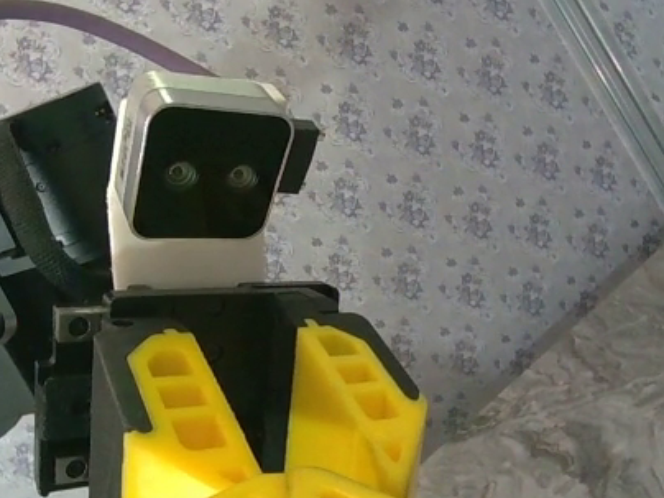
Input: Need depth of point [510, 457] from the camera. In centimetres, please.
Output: 67.9
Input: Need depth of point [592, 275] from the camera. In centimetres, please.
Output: 86.9
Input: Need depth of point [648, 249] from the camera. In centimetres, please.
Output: 89.0
